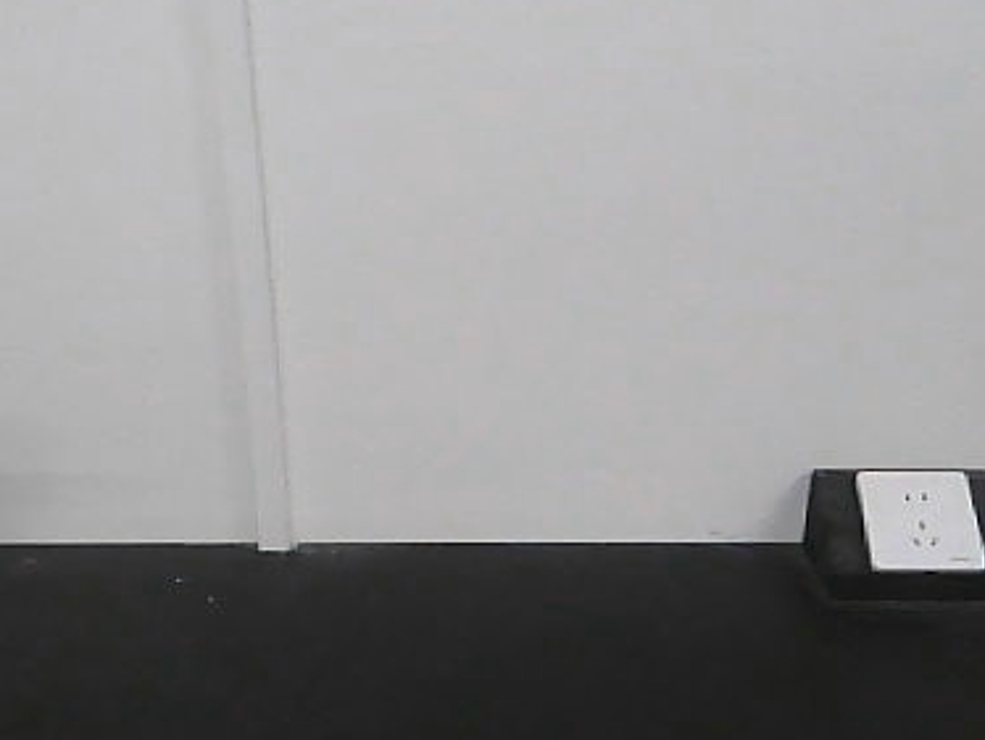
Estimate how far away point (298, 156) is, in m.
0.938
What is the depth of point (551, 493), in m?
1.049
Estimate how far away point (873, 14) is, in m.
0.901
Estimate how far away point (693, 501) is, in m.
1.050
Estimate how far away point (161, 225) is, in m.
0.963
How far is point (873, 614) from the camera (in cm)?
97.0
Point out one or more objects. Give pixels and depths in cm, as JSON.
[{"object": "black white power socket", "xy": [867, 533], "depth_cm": 99.0}]
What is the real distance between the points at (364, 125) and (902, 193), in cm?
39.4
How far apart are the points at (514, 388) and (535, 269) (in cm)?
9.6
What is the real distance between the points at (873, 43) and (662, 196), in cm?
17.8
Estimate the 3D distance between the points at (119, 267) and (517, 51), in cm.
33.6
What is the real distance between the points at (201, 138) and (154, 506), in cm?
30.4
